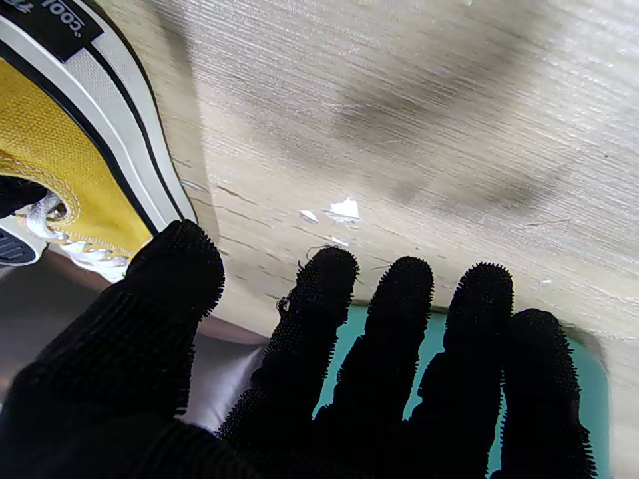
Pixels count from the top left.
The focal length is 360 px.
Say how much deeper the point at (190, 175) sits than the point at (30, 114). In mm, please. -> The point at (190, 175) sits deeper in the scene than the point at (30, 114), by 87 mm.
Say how much deeper the point at (294, 218) sits than the point at (586, 286). In mm, please. -> The point at (294, 218) sits deeper in the scene than the point at (586, 286), by 45 mm.
Say how much deeper the point at (615, 392) sits than the point at (174, 51). In mm, please. -> The point at (615, 392) sits deeper in the scene than the point at (174, 51), by 120 mm.
Check whether the distance from the camera to the point at (479, 183) exceeds 310 mm. -> no
What's the length of the vector from the point at (479, 183) to the point at (190, 175)? In mm, please. -> The estimated distance from the point at (190, 175) to the point at (479, 183) is 147 mm.
Distance between the point at (586, 286) and the point at (30, 114) please
In mm, please. -> From the point at (586, 286) to the point at (30, 114) it is 216 mm.
How far apart, point to point, are the point at (174, 51) and the point at (615, 392)? In mm, please. -> The point at (174, 51) and the point at (615, 392) sit about 332 mm from each other.
